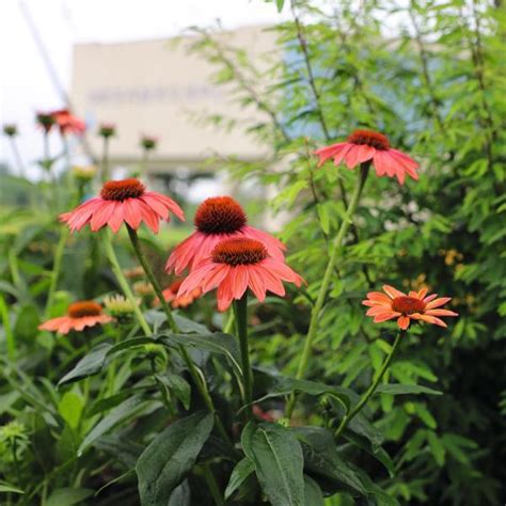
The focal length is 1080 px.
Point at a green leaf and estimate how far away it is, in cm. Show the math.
Location: (207, 344)
Endpoints: (161, 334), (238, 351)
Size in the image = √((238 − 161)² + (351 − 334)²) = 79 px
Real size ≈ 5.7 cm
Distance = focal length × real size / size in the image = 1080 × 5.7 / 79 = 77.9 cm
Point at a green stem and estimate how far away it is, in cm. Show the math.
Location: (327, 282)
Endpoints: (286, 414), (365, 162)
Size in the image = √((365 − 286)² + (414 − 162)²) = 264 px
Real size ≈ 20.5 cm
Distance = focal length × real size / size in the image = 1080 × 20.5 / 264 = 83.9 cm
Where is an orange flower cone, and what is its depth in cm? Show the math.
Location: (372, 154)
Endpoints: (316, 149), (417, 165)
Size in the image = √((417 − 316)² + (165 − 149)²) = 102 px
Real size ≈ 7.9 cm
Distance = focal length × real size / size in the image = 1080 × 7.9 / 102 = 83.6 cm
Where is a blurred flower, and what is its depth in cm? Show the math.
Location: (123, 208)
Endpoints: (60, 216), (175, 203)
Size in the image = √((175 − 60)² + (216 − 203)²) = 116 px
Real size ≈ 8.4 cm
Distance = focal length × real size / size in the image = 1080 × 8.4 / 116 = 78.2 cm
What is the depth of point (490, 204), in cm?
103.4
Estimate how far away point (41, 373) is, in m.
1.230
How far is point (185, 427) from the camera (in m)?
0.788
